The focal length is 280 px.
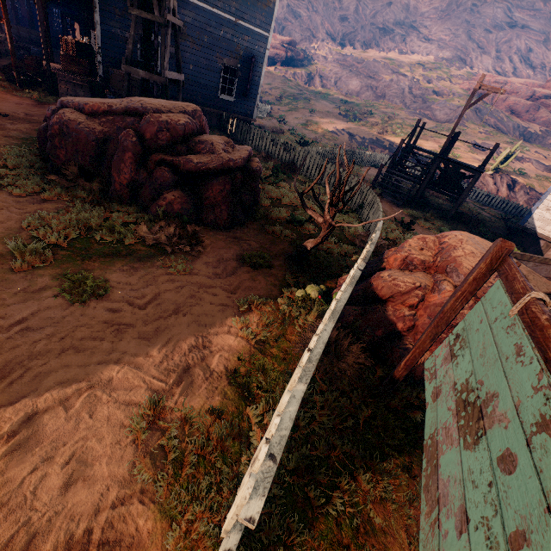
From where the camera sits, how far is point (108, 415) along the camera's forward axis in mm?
2645

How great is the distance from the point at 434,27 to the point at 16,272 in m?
79.8

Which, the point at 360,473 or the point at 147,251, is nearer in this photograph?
the point at 360,473

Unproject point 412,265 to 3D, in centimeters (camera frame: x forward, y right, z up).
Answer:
(464, 231, 17)

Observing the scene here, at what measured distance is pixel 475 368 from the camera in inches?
78.9

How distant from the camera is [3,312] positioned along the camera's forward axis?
3.22 m

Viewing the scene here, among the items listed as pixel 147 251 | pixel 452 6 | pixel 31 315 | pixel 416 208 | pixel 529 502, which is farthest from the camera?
pixel 452 6

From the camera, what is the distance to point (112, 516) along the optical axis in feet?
6.86

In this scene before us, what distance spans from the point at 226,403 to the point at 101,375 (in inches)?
53.9

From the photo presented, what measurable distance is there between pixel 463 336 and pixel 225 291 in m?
3.33

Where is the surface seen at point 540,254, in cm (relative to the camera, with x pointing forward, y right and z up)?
(1201, 1154, 92)

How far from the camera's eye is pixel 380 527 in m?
2.48

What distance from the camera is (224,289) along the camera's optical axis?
465 cm

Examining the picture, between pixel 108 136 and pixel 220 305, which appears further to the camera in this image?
pixel 108 136

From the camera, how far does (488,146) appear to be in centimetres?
2944

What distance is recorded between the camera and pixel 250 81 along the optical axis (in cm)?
1502

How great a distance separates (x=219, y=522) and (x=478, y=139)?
4039 cm

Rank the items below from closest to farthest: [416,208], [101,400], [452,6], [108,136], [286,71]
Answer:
1. [101,400]
2. [108,136]
3. [416,208]
4. [286,71]
5. [452,6]

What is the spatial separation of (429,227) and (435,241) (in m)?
7.66

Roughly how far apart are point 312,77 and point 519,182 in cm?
3733

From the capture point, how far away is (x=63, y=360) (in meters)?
2.96

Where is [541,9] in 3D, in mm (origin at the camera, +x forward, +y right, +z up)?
(52625, 50734, 50734)
